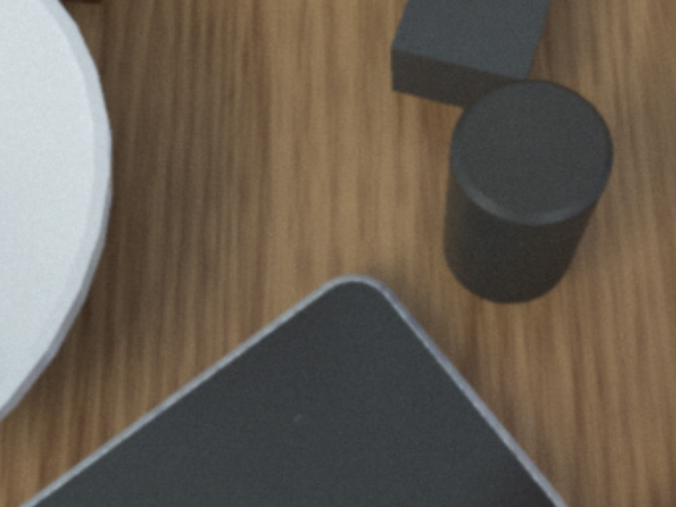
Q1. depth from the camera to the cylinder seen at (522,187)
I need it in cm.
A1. Close to 16.9 centimeters.

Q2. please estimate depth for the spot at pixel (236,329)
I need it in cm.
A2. The camera is 21.7 centimeters from the spot at pixel (236,329).

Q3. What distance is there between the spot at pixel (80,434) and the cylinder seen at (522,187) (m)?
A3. roughly 0.109 meters

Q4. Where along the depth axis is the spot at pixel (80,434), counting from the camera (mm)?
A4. 211 millimeters from the camera.

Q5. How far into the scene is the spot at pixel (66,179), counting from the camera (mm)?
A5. The camera is 217 millimeters from the spot at pixel (66,179).

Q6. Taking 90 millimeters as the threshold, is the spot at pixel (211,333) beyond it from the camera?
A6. Yes

